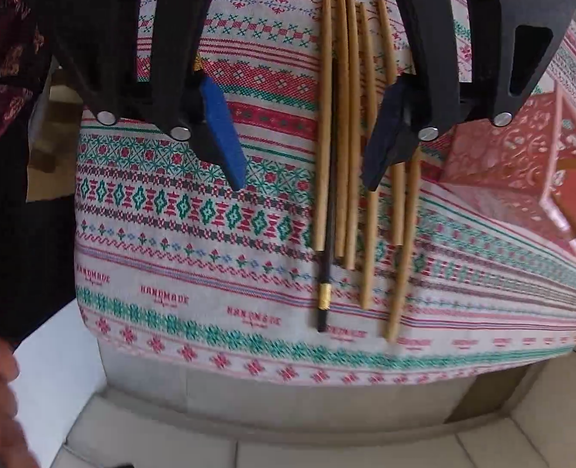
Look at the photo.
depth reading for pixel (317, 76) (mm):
155
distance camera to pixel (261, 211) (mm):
176
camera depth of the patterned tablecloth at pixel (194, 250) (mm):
176
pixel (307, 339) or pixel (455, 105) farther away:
pixel (307, 339)
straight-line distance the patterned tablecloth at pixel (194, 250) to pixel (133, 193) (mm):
62
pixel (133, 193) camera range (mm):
165
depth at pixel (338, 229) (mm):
179
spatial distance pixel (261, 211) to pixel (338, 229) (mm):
53
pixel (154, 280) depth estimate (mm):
179
